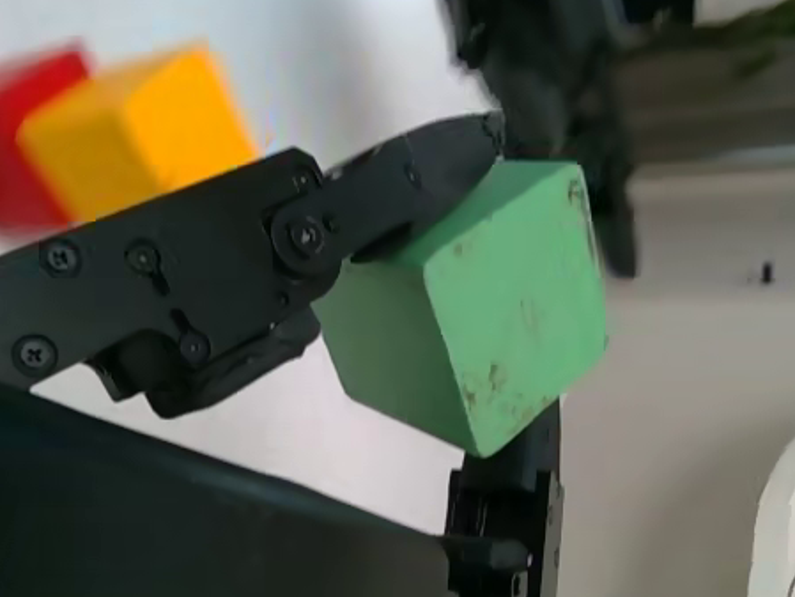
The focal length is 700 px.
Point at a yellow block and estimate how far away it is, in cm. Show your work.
Pixel: (149, 128)
Endpoints: (37, 168), (229, 97)
Size in the image = sqrt((229 - 37)**2 + (168 - 97)**2) = 205 px
Actual size ~ 7.1 cm
Distance = focal length * actual size / size in the image = 700 * 7.1 / 205 = 24.2 cm
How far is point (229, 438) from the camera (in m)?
0.40
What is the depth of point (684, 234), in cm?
176.4
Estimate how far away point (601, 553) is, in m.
1.10
